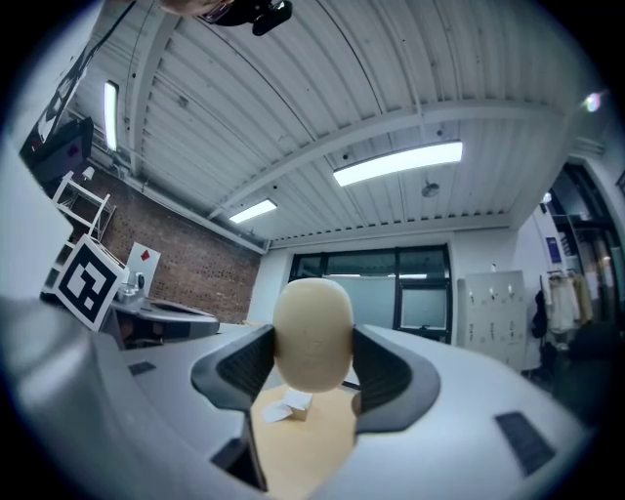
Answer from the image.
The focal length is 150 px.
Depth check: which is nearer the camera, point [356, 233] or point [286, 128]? Point [286, 128] is closer.
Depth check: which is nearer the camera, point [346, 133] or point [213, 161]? Point [346, 133] is closer.
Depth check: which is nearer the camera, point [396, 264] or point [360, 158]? Point [360, 158] is closer.
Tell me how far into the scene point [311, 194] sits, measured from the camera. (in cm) 213 cm from the camera.
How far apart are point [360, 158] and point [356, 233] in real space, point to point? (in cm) Looks like 151 cm.
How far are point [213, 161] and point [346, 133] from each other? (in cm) About 181 cm.
